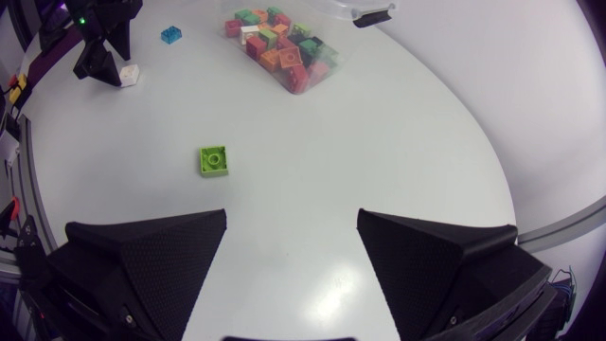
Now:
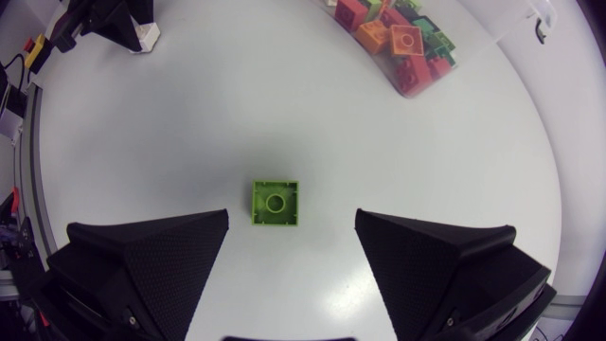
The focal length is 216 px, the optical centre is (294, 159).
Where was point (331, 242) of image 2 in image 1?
[254, 185]
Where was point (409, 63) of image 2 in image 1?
[292, 72]
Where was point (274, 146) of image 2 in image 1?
[212, 134]
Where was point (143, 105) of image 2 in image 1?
[128, 122]
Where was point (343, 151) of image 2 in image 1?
[254, 131]
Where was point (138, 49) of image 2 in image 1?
[120, 85]
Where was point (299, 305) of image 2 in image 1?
[241, 232]
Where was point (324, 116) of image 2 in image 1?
[241, 114]
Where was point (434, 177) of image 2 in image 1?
[323, 140]
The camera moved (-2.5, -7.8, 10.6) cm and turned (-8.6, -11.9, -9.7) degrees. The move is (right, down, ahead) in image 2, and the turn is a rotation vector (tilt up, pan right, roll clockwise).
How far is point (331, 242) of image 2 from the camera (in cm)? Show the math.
Match in image 1: (254, 185)
Lens distortion: small
With the camera's turn undone = (254, 185) rotated by (8.6, 11.9, 9.7) degrees = (298, 149)
Shift in y = 149 − 242 = -93 px
Pixels from centre = 149 − 159 = -10 px
Depth = (focal length × move down − pixels from centre × move ahead) ÷ shift = (216 × (-7.8) − (-10) × 10.6) ÷ (-93) = (-1684.8 − (-106)) ÷ (-93) = -1578.8 ÷ (-93) = 17.0 cm
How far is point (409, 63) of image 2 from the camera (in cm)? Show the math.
Match in image 1: (292, 72)
Lens distortion: too large to triangulate
Depth ≈ 16.2 cm
